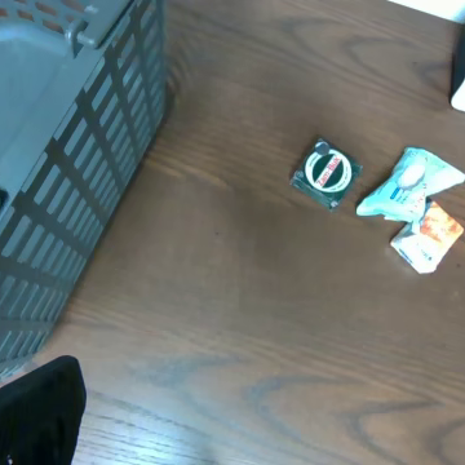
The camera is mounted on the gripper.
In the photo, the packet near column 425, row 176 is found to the right of the gripper.
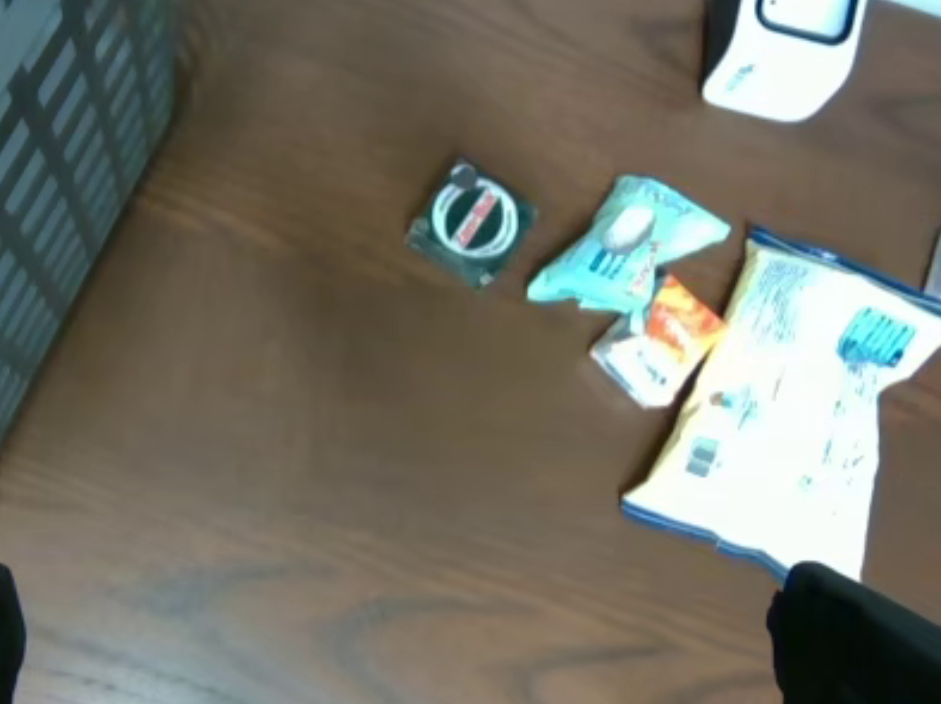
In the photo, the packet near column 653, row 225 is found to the right of the gripper.
